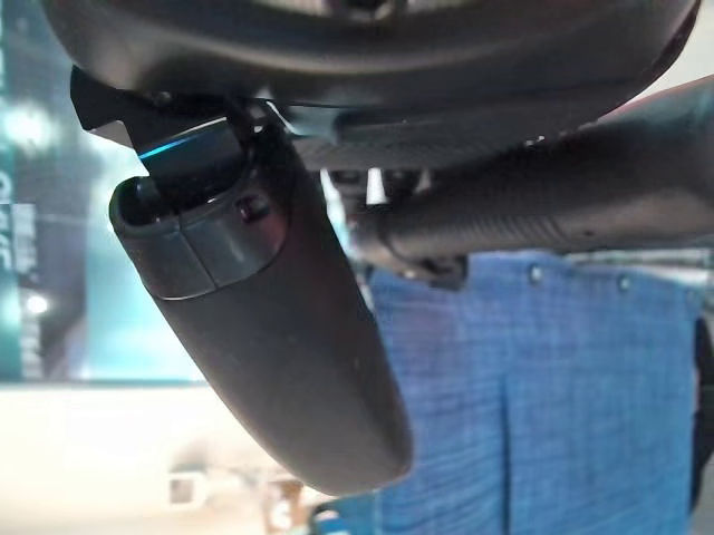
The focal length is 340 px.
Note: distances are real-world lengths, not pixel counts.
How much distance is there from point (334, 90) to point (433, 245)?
117 mm

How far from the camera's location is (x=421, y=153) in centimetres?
7.1

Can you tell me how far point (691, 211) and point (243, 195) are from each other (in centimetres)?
11.0

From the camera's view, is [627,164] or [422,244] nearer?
[627,164]

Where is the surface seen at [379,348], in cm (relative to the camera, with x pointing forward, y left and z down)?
(7.9, -0.5, 1.7)

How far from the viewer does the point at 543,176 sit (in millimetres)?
117

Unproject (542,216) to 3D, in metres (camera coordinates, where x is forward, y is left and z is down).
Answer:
(0.120, -0.067, -0.022)

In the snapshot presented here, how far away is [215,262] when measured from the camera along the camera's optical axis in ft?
0.174

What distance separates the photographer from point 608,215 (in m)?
0.105

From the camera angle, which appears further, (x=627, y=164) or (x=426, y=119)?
(x=627, y=164)

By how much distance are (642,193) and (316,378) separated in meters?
0.104

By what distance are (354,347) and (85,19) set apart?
0.064 meters

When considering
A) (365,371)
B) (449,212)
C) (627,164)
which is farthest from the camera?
(449,212)

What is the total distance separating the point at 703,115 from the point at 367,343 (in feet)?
0.298

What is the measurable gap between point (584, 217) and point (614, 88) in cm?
6.7

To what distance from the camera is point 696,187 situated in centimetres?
8.1

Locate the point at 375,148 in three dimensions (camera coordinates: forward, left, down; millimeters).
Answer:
(72, -4, -28)

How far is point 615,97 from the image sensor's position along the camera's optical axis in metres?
0.055

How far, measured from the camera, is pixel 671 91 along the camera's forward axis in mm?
83

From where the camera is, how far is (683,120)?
7.8cm

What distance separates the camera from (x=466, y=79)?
4.9 centimetres

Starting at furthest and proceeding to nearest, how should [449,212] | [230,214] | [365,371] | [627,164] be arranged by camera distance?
[449,212]
[627,164]
[365,371]
[230,214]

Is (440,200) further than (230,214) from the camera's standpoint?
Yes
